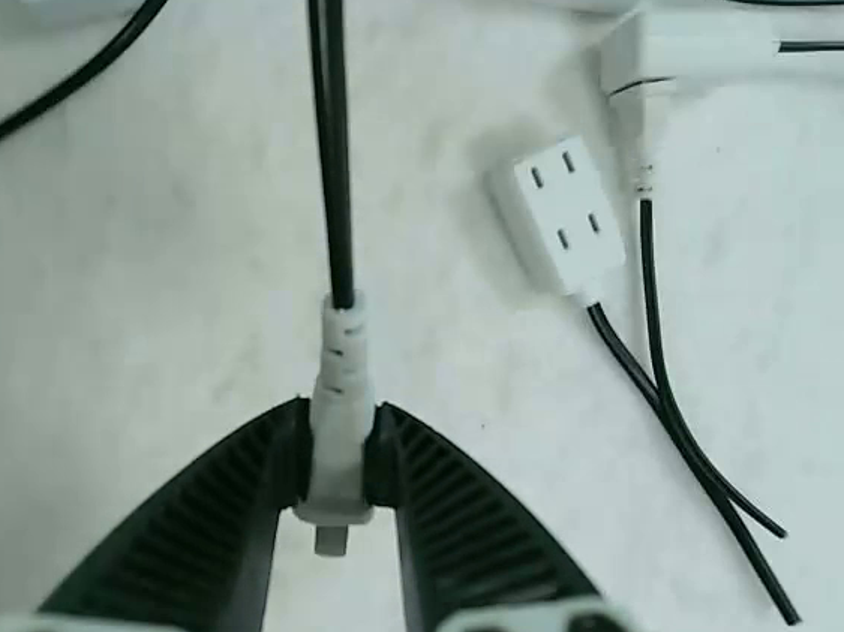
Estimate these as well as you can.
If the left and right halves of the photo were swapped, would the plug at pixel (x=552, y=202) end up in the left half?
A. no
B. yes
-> B
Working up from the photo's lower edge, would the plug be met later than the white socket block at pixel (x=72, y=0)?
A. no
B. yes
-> A
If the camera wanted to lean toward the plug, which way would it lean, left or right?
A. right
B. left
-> A
